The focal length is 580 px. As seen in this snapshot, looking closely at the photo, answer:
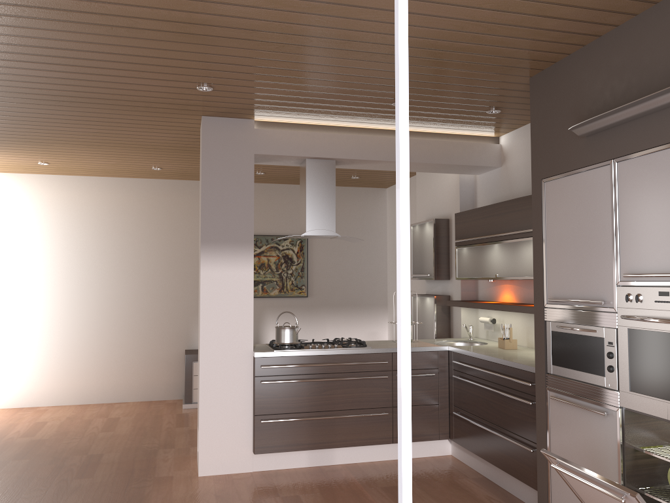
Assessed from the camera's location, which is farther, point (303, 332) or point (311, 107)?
point (303, 332)

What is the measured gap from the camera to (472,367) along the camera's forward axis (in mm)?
4298

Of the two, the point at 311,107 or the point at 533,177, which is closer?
the point at 533,177

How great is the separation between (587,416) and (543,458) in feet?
1.68

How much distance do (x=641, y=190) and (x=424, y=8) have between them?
4.36 ft

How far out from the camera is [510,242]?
434 cm

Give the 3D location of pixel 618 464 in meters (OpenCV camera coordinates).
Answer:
(1.39, 1.05, 2.85)

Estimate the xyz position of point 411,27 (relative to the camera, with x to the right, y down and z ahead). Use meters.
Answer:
(0.38, -1.11, 2.88)

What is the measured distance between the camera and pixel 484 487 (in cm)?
405

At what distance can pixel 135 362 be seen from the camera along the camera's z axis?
22.9ft

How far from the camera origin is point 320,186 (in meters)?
4.71

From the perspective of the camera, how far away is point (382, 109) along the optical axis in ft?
14.0

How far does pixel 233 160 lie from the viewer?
447cm

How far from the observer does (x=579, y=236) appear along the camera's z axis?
10.4 ft

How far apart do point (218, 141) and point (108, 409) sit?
148 inches

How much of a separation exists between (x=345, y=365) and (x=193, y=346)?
3217 mm

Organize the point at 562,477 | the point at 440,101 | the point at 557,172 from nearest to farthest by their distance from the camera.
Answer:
the point at 562,477
the point at 557,172
the point at 440,101

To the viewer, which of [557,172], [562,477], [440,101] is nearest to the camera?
[562,477]

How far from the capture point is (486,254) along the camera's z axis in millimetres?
4687

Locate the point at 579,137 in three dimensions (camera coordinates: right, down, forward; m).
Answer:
(1.33, -0.62, 3.16)

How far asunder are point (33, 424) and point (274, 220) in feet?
11.6

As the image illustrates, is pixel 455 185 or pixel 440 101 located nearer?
pixel 440 101

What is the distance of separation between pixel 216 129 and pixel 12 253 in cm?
374
